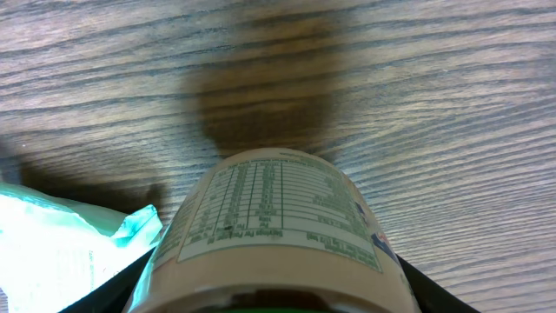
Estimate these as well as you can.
**How far would I have to move to get from the spot at (x=281, y=157) to the spot at (x=351, y=218) in a straight line? I need it in centimeters. A rough figure will do.**
Approx. 3 centimeters.

**Which sits closer to the camera, the spot at (x=281, y=157) or the spot at (x=120, y=263), in this frame?**
The spot at (x=281, y=157).

**Tell me the distance from the viewpoint to the spot at (x=399, y=26). I need it in centimeters. A rough figure will do.**
Approx. 10 centimeters.

**Distance between the spot at (x=399, y=26) and the spot at (x=66, y=188) please
I need it in centimeters. A rough figure will do.**
Approx. 16 centimeters.

**What's the distance to the spot at (x=372, y=74) from the camera position? I need it in centimeters. A rough figure will do.**
Approx. 11 centimeters.

